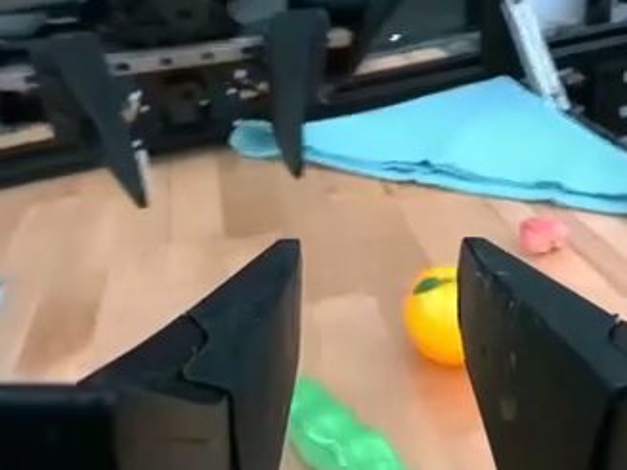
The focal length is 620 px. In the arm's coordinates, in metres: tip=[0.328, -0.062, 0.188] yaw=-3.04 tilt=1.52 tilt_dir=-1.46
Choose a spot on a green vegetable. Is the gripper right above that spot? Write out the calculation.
Green vegetable: at (345, 449)
Going straight down, the gripper lands: below the image
Offset right in the image ≈ -0.027 m
Offset up in the image ≈ 0.109 m
Image right, in the arm's axes = (cos(yaw), sin(yaw)) = (cos(-3.04), sin(-3.04)) = (-0.995, -0.101)
Image up, in the arm's axes = (-sin(yaw), cos(yaw)) = (0.101, -0.995)
Move = offset right × image right + offset up × image up = -0.027 × (-0.995, -0.101) + 0.109 × (0.101, -0.995) = (0.038, -0.106) m
Target = tip + move = (0.328, -0.062) + (0.038, -0.106) = (0.366, -0.168) m
Distance to move = √(0.038² + (-0.106)²) = 0.113 m
Lined up (within 0.02 m)? 0.113 ≥ 0.02, so no
